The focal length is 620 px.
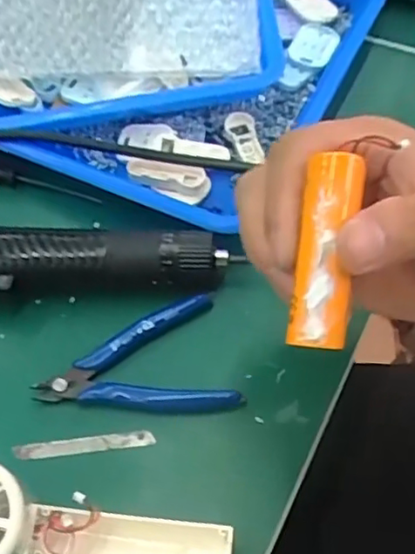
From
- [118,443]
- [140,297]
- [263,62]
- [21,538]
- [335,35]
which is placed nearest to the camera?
[21,538]

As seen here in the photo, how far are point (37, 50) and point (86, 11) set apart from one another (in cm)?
4.4

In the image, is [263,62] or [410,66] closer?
[263,62]

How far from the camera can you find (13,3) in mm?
452

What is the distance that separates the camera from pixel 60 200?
0.440 m

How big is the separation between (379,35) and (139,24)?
0.572 ft

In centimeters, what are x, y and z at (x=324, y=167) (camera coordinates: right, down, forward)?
(4.2, -3.8, 23.7)

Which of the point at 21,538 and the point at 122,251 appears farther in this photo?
the point at 122,251

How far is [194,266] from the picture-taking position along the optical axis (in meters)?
0.372

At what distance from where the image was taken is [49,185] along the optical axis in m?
0.433

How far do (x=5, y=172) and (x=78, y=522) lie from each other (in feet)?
0.846

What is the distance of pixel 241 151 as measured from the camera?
0.438 metres

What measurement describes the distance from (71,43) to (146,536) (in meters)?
0.333

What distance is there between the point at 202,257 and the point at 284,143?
0.412 ft

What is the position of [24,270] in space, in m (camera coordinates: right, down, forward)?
(-0.109, -0.003, 0.365)

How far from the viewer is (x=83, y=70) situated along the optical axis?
443mm

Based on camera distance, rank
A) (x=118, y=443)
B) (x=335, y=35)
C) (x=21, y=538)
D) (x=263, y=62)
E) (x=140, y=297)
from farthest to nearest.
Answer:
(x=335, y=35) > (x=263, y=62) > (x=140, y=297) > (x=118, y=443) > (x=21, y=538)

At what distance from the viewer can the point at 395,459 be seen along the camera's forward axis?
1.893 feet

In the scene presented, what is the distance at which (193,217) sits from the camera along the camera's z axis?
39.1 centimetres

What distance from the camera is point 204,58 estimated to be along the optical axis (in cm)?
44.1

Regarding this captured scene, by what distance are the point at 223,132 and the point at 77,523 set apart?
11.16 inches

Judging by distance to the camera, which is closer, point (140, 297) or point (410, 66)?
point (140, 297)

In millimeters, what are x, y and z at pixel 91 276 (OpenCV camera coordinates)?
(-70, 0, 370)
